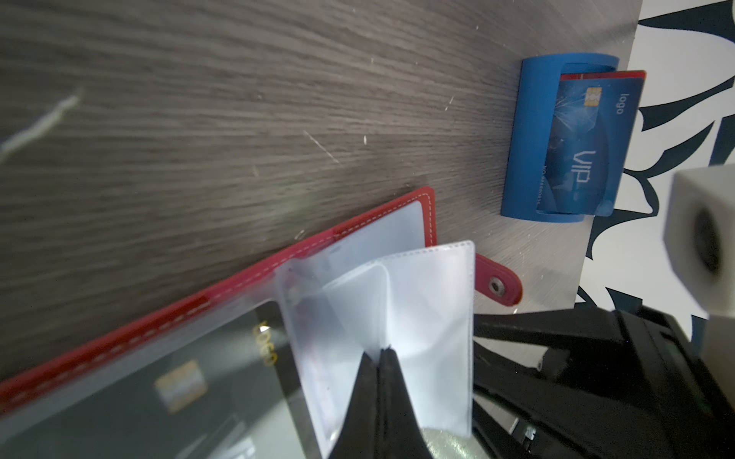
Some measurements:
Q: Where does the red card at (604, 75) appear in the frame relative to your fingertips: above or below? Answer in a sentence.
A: In the frame, the red card at (604, 75) is above the fingertips.
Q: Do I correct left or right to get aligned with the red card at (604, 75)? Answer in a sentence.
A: With the gripper as reference, the red card at (604, 75) sits to the right.
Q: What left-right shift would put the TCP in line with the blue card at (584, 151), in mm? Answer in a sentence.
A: The left/right gap between the gripper fingers and the blue card at (584, 151) measures 144 millimetres to the right.
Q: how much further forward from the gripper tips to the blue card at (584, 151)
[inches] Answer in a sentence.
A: The forward offset of the blue card at (584, 151) from the gripper's fingertips along the tool axis is 4.4 inches.
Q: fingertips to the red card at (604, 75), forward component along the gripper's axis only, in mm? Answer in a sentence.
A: The axial distance from the jaws to the red card at (604, 75) is 122 millimetres.
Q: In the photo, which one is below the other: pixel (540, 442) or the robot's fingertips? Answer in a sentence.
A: In the photo, pixel (540, 442) is below the robot's fingertips.
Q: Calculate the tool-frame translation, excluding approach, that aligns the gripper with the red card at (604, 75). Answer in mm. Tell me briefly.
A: Go 148 millimetres to the right and 93 millimetres up.
